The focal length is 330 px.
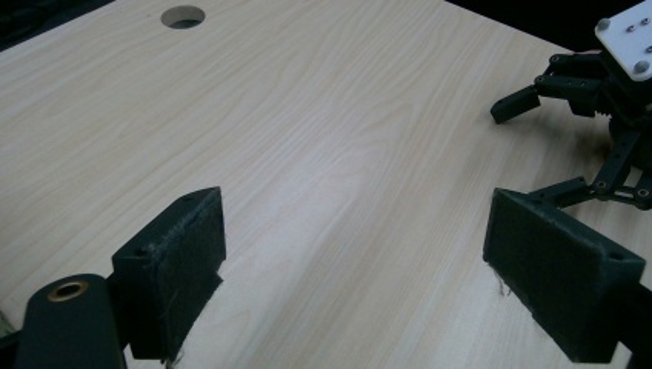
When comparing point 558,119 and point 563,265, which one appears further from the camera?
point 558,119

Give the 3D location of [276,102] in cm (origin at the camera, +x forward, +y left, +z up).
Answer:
(32.0, 4.7, 7.9)

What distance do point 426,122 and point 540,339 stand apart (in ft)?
0.651

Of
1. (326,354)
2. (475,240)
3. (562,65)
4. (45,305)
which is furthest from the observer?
(562,65)

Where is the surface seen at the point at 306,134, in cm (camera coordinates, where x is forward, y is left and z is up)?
(30.0, 1.6, 4.4)

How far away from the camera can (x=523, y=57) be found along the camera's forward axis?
0.397 metres

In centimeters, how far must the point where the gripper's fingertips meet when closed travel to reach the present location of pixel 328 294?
13.0

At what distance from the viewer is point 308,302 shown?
0.721ft

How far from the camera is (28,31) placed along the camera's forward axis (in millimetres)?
1304

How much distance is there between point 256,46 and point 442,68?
209 millimetres

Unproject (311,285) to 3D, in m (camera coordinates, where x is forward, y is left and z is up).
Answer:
(0.226, 0.009, -0.069)

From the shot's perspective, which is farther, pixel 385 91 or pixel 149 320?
pixel 385 91

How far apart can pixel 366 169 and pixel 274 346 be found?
0.502 feet

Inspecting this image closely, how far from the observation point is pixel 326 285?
22.7 centimetres

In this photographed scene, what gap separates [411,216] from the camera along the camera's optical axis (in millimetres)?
263

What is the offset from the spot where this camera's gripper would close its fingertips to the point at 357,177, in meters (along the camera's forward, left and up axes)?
(0.167, -0.017, 0.012)

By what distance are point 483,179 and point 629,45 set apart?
5.05 inches

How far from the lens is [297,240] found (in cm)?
24.3

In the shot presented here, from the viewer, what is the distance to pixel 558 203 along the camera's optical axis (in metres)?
0.252

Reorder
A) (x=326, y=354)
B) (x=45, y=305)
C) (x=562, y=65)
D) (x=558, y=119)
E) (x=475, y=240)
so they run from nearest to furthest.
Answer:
(x=45, y=305) < (x=326, y=354) < (x=475, y=240) < (x=562, y=65) < (x=558, y=119)

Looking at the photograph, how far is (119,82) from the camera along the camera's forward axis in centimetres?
31.9

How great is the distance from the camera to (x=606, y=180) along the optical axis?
23.2cm

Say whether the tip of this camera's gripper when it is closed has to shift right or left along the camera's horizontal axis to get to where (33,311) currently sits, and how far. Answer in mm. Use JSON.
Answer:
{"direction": "left", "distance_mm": 59}

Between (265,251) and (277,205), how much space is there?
1.51 inches

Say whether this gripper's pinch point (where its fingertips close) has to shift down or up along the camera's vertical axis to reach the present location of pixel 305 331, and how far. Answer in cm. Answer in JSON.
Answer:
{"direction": "down", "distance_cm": 8.6}

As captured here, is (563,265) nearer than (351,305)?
Yes

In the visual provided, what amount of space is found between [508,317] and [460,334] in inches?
1.50
